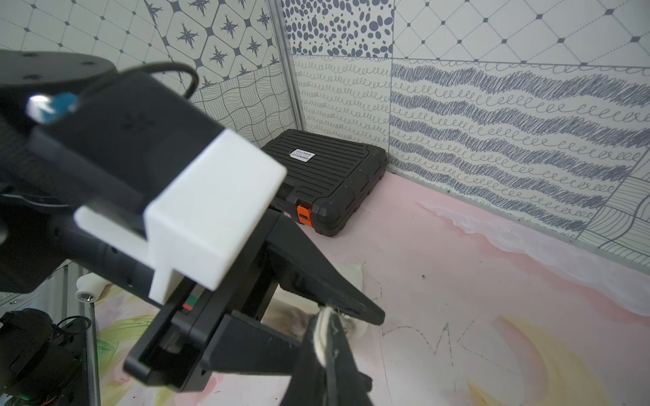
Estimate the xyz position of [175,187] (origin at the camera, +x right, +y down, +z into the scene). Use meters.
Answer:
(-0.039, -0.003, 0.061)

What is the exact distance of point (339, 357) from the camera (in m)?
0.070

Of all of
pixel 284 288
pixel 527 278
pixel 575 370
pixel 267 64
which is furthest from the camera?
pixel 267 64

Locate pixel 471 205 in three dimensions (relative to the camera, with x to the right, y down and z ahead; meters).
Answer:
(0.339, 0.017, 0.513)

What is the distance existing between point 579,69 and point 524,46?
7.8cm

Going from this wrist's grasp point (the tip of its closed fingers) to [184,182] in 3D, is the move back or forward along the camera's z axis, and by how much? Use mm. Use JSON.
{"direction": "back", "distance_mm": 33}

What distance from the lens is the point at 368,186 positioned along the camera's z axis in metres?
0.551

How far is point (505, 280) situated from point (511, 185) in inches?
7.65

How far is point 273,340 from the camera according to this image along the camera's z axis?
0.344 ft

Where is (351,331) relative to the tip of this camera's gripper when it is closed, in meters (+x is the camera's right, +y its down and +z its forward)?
(0.047, 0.150, 0.271)

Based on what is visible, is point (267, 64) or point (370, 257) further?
point (267, 64)

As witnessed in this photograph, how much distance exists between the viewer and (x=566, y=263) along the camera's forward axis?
1.277 ft

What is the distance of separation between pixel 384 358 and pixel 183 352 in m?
0.309

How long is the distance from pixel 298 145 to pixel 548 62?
1.762 ft

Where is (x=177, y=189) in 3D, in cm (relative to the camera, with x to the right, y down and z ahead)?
(-3.9, -0.2, 6.1)

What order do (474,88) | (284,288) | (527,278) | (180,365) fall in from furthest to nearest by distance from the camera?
(474,88)
(527,278)
(284,288)
(180,365)

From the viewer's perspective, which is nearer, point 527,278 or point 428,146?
point 527,278

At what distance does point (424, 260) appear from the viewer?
0.436 metres

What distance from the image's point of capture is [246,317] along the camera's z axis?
10.8 cm

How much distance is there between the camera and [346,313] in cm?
14.3

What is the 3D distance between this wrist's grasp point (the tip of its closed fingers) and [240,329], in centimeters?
3.8

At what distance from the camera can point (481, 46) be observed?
1.285ft

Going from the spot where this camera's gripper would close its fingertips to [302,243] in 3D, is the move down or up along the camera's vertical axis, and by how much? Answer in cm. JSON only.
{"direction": "up", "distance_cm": 2.6}

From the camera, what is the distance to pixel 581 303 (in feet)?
1.126

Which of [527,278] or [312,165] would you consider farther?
[312,165]

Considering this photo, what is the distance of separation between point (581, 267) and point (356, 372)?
0.535 metres

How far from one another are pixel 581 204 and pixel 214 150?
59.5cm
